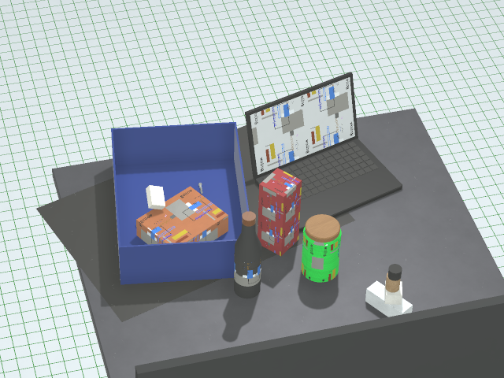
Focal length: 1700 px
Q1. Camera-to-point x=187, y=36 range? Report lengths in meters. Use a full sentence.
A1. From the viewpoint of this photo, point x=187, y=36 is 5.84 m away.

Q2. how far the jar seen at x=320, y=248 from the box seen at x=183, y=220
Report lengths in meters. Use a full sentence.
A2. The estimated distance from the box seen at x=183, y=220 to the jar seen at x=320, y=248 is 0.35 m.

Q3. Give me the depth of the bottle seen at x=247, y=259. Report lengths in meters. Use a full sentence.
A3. Measured from the camera, the bottle seen at x=247, y=259 is 3.74 m away.

